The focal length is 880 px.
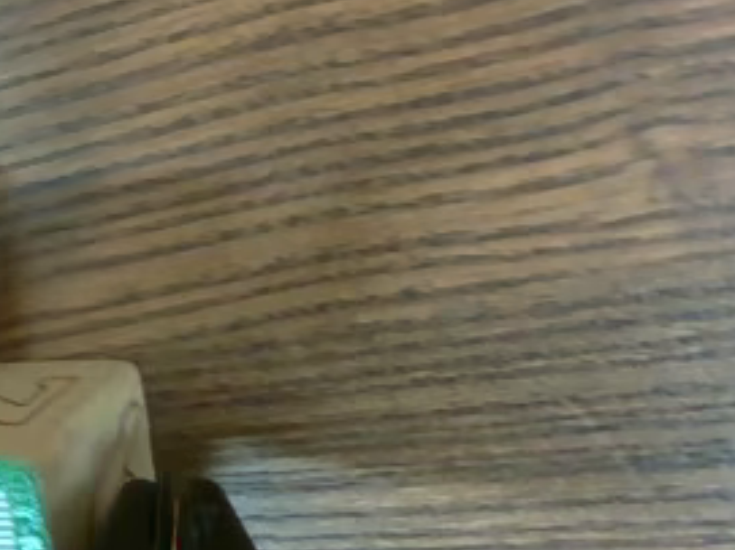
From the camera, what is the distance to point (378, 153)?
0.330 feet

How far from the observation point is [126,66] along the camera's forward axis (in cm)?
10.0

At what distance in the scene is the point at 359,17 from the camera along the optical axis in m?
0.097

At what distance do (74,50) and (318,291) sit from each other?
0.041 meters

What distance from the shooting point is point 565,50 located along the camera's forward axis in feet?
0.318

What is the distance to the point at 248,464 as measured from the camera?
0.361 ft

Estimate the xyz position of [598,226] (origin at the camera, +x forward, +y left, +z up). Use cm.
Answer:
(10.1, -2.4, 0.5)

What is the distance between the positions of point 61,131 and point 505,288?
0.181 ft

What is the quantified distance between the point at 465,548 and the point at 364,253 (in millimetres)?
37

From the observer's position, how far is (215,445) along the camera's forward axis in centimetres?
11.0

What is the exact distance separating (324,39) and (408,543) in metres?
0.060

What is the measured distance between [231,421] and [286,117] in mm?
38

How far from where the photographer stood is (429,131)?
0.100 metres

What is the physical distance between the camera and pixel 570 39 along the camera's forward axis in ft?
0.317

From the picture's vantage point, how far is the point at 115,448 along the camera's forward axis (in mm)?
98

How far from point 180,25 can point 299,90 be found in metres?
0.016

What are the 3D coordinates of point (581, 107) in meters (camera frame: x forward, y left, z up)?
(0.098, -0.022, 0.018)

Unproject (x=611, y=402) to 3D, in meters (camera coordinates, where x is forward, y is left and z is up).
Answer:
(0.105, -0.025, -0.014)
